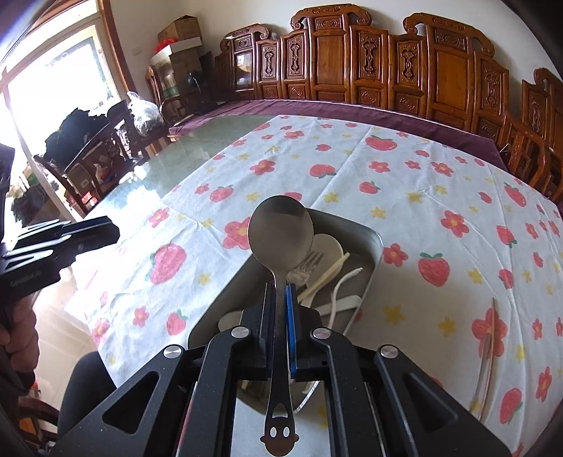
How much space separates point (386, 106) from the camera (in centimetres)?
92.3

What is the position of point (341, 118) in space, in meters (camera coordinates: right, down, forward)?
(0.277, -0.538, 0.854)

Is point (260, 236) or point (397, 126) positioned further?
point (397, 126)

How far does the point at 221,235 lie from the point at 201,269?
66mm

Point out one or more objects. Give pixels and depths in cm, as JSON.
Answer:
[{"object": "metal tray", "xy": [375, 246], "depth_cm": 21.8}, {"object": "steel spoon", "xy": [280, 229], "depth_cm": 14.0}]

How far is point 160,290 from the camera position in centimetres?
28.3

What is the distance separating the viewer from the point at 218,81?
4.811 feet

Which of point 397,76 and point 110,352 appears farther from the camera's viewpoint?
point 397,76

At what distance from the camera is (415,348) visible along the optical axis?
17.5cm

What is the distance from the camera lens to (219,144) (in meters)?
0.60

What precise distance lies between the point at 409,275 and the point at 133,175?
819 mm

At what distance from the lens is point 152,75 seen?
3.944 feet

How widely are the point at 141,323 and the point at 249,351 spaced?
27.0cm

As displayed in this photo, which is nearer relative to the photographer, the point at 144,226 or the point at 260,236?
the point at 260,236

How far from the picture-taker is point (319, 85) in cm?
107.6

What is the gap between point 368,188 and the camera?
0.35 meters

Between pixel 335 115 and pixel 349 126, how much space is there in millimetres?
451

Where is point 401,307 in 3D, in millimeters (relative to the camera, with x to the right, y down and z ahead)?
(137, 79, 210)
